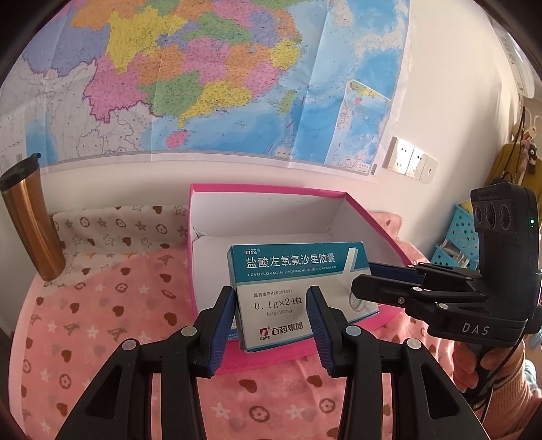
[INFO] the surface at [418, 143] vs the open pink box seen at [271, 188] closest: the open pink box seen at [271, 188]
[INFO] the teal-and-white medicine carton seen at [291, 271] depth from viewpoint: 13.3 cm
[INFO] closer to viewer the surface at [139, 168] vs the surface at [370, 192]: the surface at [139, 168]
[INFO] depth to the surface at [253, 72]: 24.8 cm
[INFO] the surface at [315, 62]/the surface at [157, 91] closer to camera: the surface at [157, 91]
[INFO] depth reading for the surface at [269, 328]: 11.3 cm
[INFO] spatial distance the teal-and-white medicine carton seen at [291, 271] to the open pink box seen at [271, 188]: 23.0 cm
